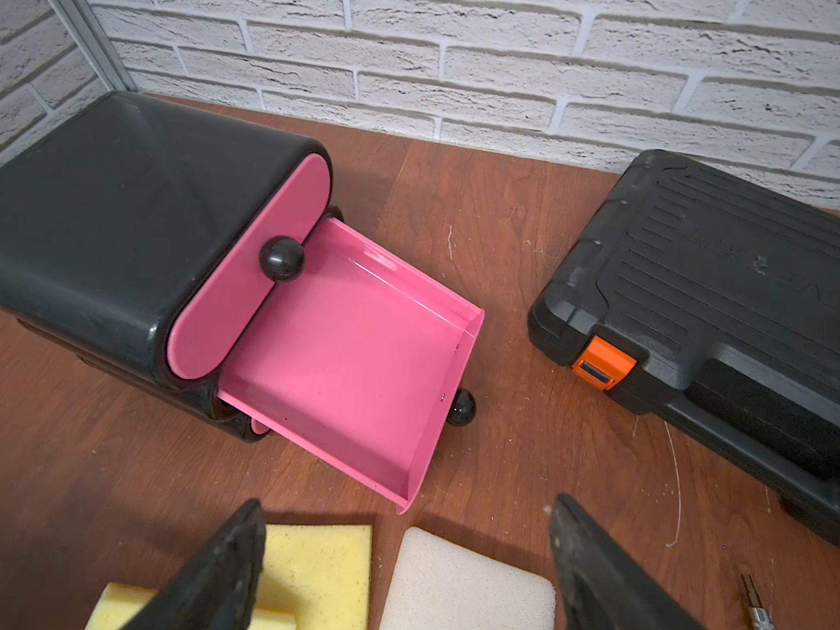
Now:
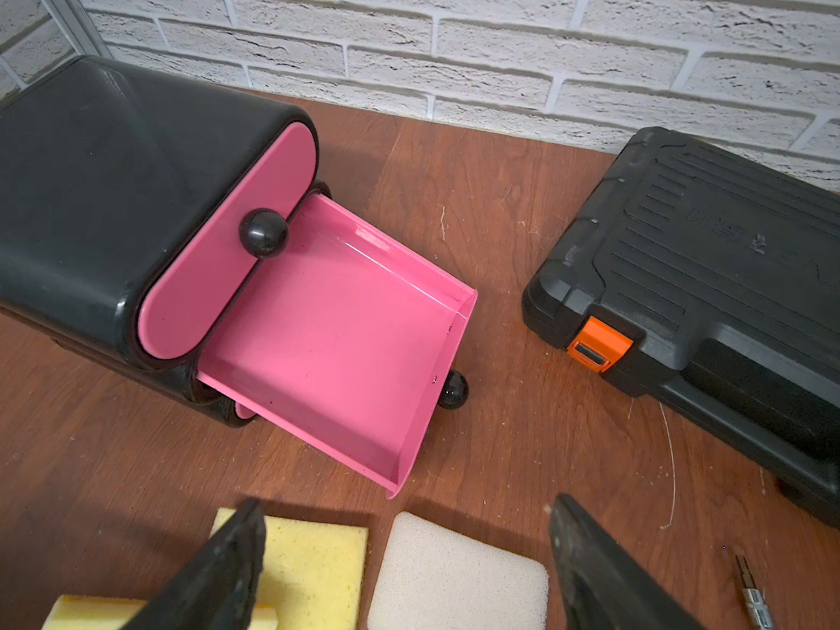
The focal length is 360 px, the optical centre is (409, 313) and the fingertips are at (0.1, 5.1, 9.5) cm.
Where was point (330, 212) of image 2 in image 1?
[342, 234]
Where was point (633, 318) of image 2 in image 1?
[636, 338]
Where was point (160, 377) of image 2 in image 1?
[184, 396]
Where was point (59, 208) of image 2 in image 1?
[94, 238]
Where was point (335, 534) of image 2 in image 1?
[340, 534]
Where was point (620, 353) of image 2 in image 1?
[623, 372]
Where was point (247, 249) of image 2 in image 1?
[266, 274]
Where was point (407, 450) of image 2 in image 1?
[416, 466]
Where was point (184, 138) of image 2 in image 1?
[208, 171]
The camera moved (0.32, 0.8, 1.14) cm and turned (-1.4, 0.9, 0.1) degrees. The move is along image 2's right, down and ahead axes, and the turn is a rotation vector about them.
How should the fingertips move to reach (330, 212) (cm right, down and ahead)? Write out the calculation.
In image 1: (342, 234)
Lens distortion: small, but non-square pixels can throw off triangulation
Depth ≈ 31.3 cm
Right of the camera ≈ -6.9 cm
Down from the camera ≈ -8.2 cm
From the fingertips = (right, down, depth) − fingertips = (-6.9, -8.2, 31.3) − (0.1, 5.1, 9.5) = (-7.0, -13.3, 21.8) cm
Between the fingers? no
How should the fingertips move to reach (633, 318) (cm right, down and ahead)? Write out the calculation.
In image 1: (636, 338)
Lens distortion: small, but non-square pixels can throw off triangulation
Depth ≈ 28.7 cm
Right of the camera = (x − centre x) × depth / focal length = (633 − 409) × 28.7 / 360 = 17.9 cm
Down from the camera = (y − centre y) × depth / focal length = (318 − 313) × 28.7 / 360 = 0.4 cm
From the fingertips = (right, down, depth) − fingertips = (17.9, 0.4, 28.7) − (0.1, 5.1, 9.5) = (17.8, -4.7, 19.2) cm
Between the fingers? no
